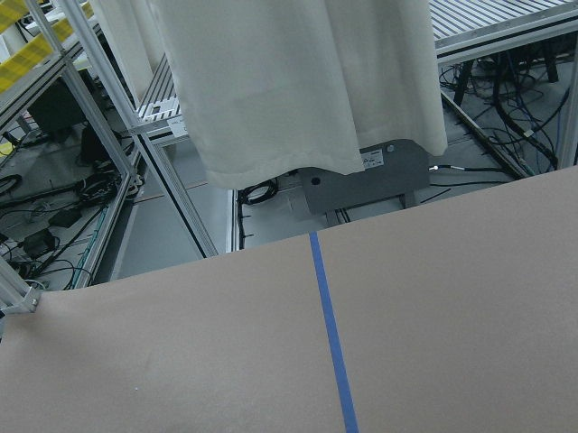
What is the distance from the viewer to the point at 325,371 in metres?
0.385

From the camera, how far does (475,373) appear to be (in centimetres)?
34.8

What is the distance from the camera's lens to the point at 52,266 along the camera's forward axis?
1.899 m

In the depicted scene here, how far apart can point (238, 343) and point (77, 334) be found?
0.691 ft

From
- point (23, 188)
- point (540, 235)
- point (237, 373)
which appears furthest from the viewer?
point (23, 188)

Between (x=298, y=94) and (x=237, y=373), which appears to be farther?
(x=298, y=94)

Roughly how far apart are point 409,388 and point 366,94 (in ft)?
2.716

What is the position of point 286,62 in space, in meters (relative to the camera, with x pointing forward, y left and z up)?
(0.968, 0.005, 0.360)

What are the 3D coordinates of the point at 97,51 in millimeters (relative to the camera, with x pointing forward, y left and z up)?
(925, 422, 368)

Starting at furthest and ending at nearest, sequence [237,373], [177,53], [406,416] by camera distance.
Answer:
[177,53] → [237,373] → [406,416]

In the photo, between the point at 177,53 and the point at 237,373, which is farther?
the point at 177,53

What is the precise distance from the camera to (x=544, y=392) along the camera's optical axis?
0.322 metres

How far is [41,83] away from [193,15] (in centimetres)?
123.9

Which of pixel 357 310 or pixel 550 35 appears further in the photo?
pixel 550 35

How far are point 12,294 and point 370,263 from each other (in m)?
0.438

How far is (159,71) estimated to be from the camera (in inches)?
53.39

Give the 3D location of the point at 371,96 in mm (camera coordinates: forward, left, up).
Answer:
(1049, -207, 304)

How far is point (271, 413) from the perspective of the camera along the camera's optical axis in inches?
14.45

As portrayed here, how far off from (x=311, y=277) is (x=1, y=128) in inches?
59.09

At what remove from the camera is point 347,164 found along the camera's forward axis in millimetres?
1069

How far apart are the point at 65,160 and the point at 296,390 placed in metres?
2.909

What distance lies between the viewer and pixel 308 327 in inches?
16.80

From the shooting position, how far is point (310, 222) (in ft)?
5.525
